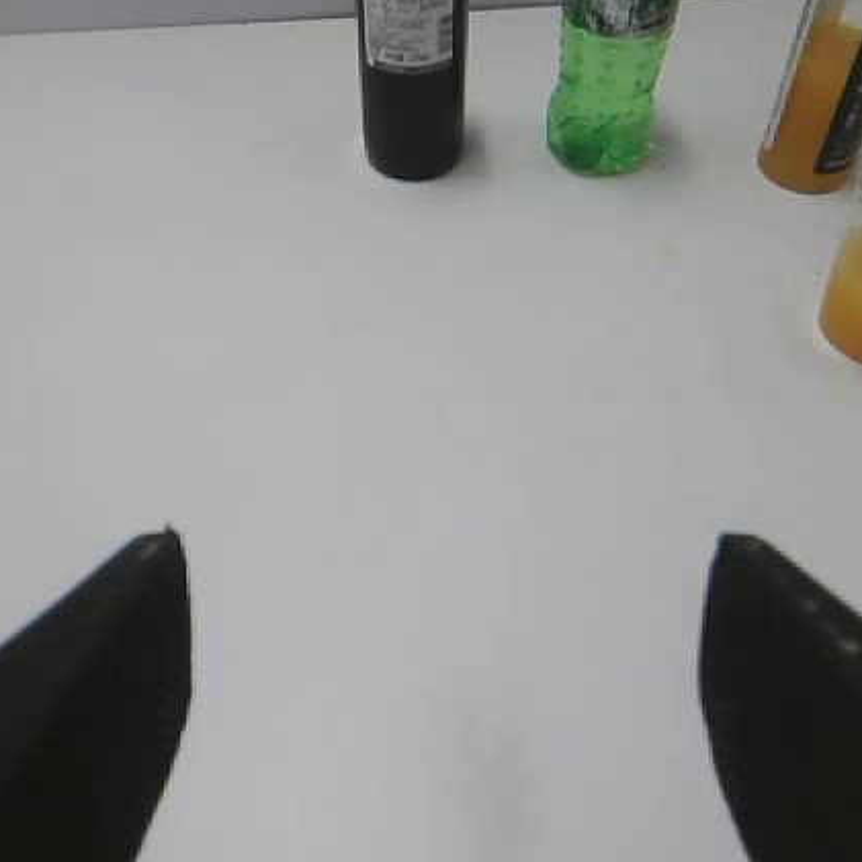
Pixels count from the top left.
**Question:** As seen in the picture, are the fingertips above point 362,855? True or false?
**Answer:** True

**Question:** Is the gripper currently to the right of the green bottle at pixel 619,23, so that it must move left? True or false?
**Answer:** False

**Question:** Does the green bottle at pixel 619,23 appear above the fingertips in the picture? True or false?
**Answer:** True

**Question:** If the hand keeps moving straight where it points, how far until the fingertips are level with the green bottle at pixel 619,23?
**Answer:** Approximately 43.3 cm

